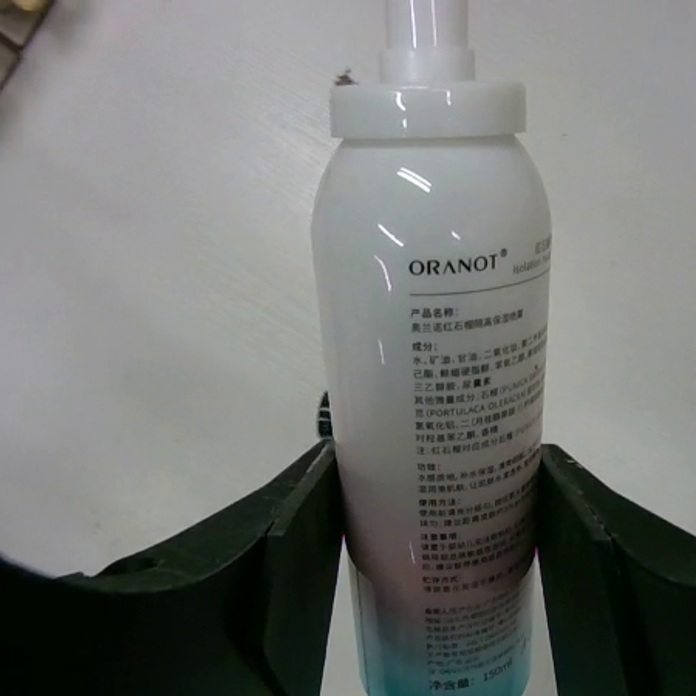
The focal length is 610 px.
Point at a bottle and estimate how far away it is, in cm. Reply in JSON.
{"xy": [432, 217], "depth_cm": 9.5}
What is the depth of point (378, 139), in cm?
9.7
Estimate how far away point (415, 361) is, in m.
0.10
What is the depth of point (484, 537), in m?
0.12
